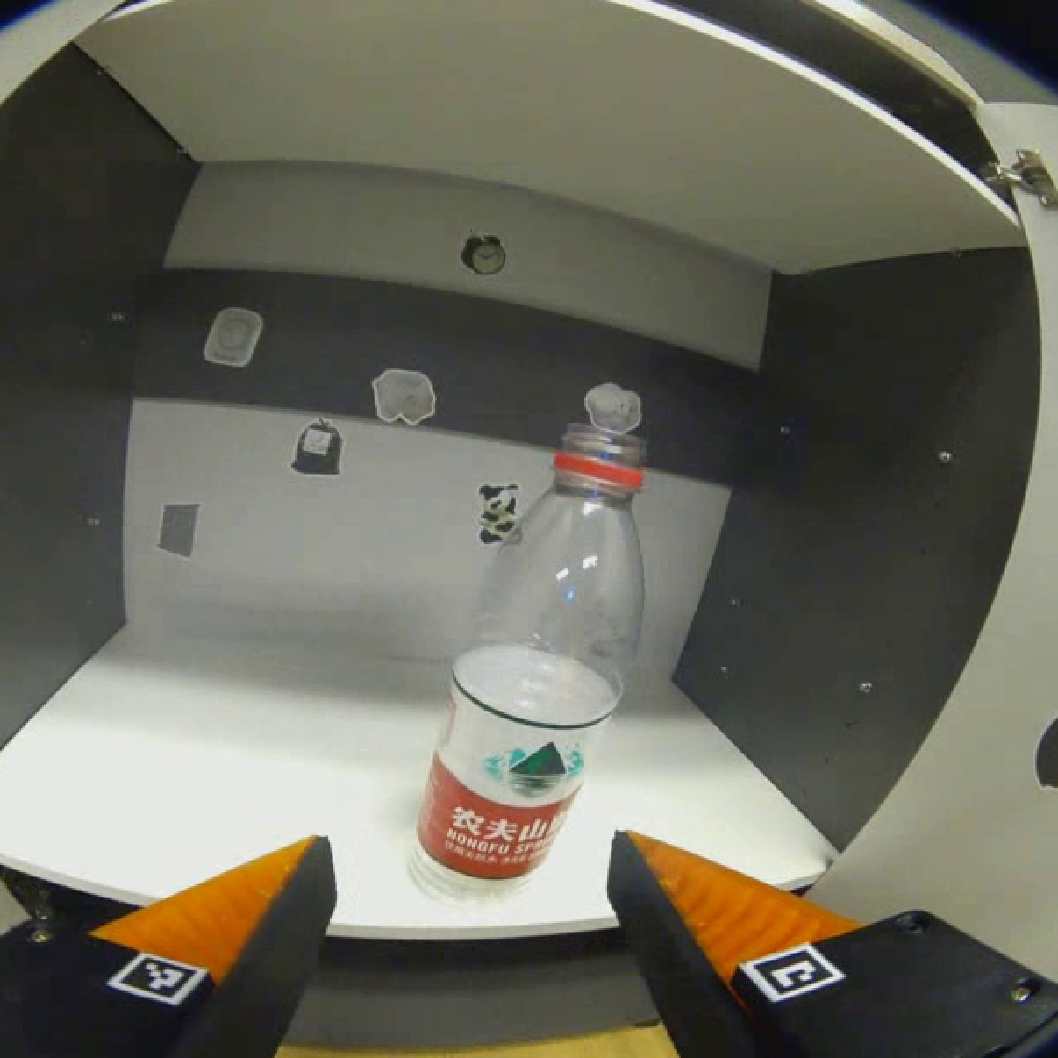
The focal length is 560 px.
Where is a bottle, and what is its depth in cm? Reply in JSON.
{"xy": [537, 676], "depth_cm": 17.1}
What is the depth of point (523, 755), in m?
0.171
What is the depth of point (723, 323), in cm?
39.8
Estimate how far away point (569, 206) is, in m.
0.353
